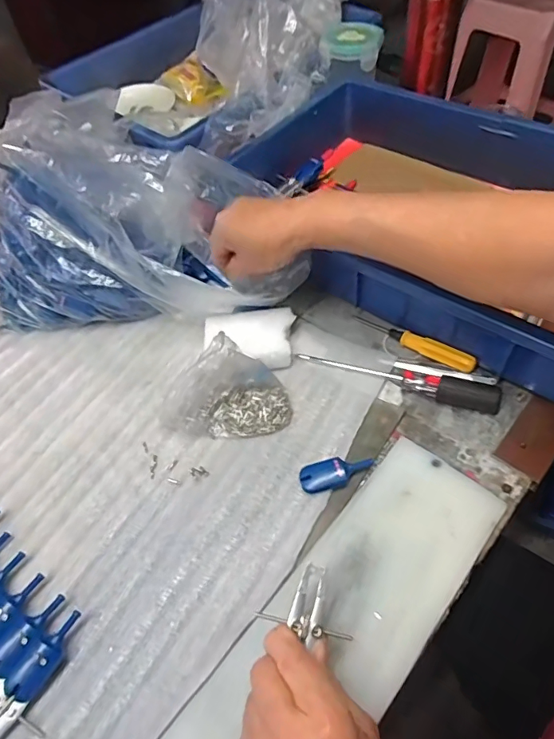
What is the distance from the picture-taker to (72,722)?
0.283 metres

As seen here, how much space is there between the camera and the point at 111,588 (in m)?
0.331

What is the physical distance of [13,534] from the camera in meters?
0.357

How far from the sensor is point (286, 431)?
15.67 inches

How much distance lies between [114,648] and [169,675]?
4.5 centimetres

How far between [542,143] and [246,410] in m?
0.428

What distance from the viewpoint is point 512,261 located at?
0.282 meters

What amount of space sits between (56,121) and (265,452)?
42.9 cm

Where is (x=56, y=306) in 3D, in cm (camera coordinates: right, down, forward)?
(-21.8, -6.0, 47.4)

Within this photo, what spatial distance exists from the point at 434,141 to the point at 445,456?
0.421 metres

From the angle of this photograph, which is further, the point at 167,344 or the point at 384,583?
the point at 167,344

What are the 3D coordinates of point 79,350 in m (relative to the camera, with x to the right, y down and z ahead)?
(-0.204, -0.018, 0.490)

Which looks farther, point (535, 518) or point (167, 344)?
point (535, 518)

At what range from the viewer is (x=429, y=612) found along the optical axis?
30.1 centimetres

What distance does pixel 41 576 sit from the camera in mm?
334

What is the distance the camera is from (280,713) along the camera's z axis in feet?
0.741

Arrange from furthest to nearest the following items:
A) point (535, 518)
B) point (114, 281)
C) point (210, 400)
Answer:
point (535, 518), point (114, 281), point (210, 400)

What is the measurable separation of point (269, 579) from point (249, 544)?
0.031 metres

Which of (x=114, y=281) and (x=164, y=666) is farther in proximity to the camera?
(x=114, y=281)

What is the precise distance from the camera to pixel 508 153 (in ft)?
1.775

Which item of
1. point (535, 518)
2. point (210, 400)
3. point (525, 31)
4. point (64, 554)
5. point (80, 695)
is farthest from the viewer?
point (525, 31)

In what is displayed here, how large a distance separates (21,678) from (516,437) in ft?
1.284

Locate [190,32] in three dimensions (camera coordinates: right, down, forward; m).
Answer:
(-0.140, -0.540, 0.799)
